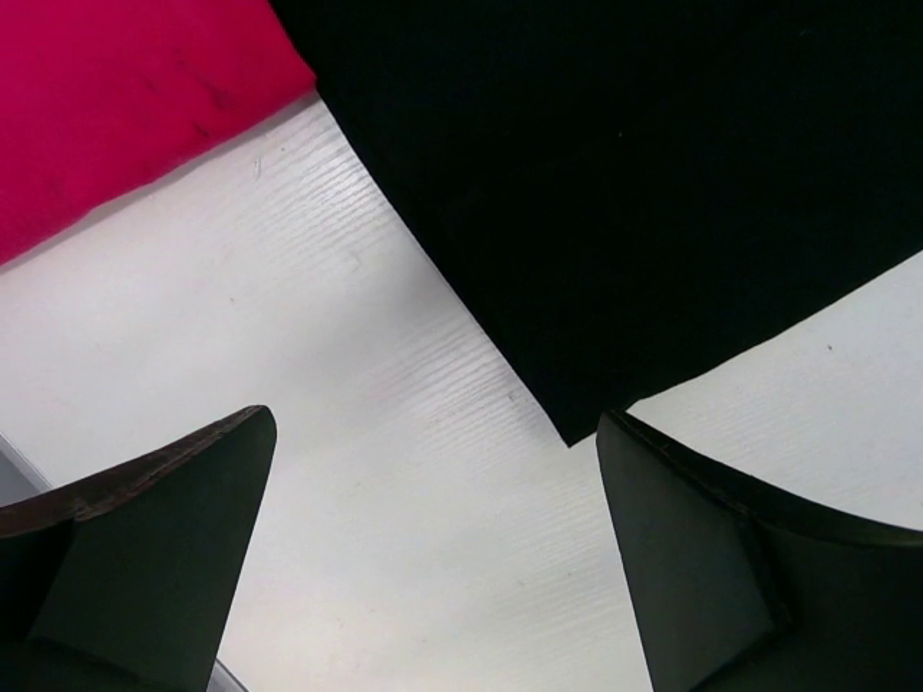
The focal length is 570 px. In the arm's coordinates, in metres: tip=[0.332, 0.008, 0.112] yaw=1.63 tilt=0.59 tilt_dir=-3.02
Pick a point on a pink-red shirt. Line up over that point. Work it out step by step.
Pink-red shirt: pixel (116, 101)
Spot straight below the gripper: (454, 331)
Offset right in the image ≈ -0.112 m
Offset up in the image ≈ 0.087 m
Image right, in the arm's axes = (cos(yaw), sin(yaw)) = (cos(1.63), sin(1.63)) = (-0.059, 0.998)
Image up, in the arm's axes = (-sin(yaw), cos(yaw)) = (-0.998, -0.059)
Move = offset right × image right + offset up × image up = -0.112 × (-0.059, 0.998) + 0.087 × (-0.998, -0.059) = (-0.080, -0.117) m
Goal = tip + move = (0.332, 0.008) + (-0.080, -0.117) = (0.252, -0.109) m
Length of the move = √((-0.080)² + (-0.117)²) = 0.142 m
Lined up to begin with (within 0.02 m)? 0.142 ≥ 0.02, so no
